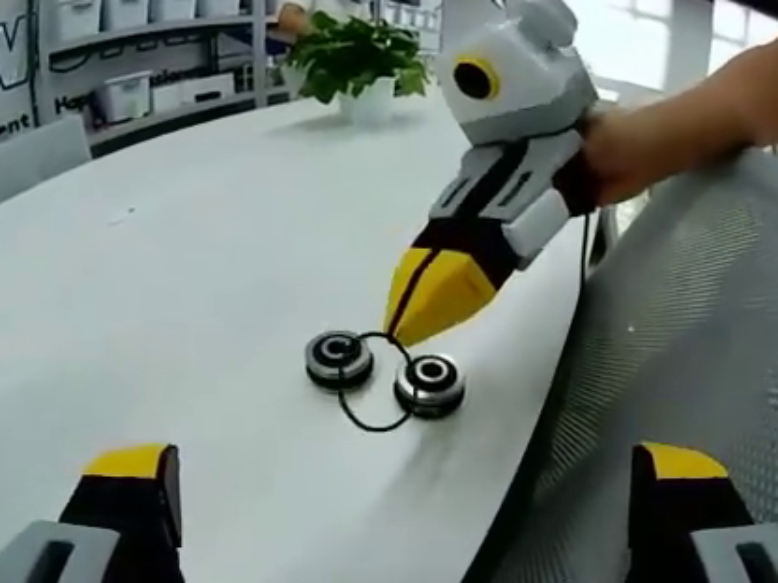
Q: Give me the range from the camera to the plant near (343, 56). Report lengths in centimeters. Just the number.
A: 83.4
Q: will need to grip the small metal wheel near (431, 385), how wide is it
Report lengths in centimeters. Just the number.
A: 4.0
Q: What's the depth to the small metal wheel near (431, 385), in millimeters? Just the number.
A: 225
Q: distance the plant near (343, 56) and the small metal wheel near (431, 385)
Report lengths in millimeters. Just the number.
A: 864
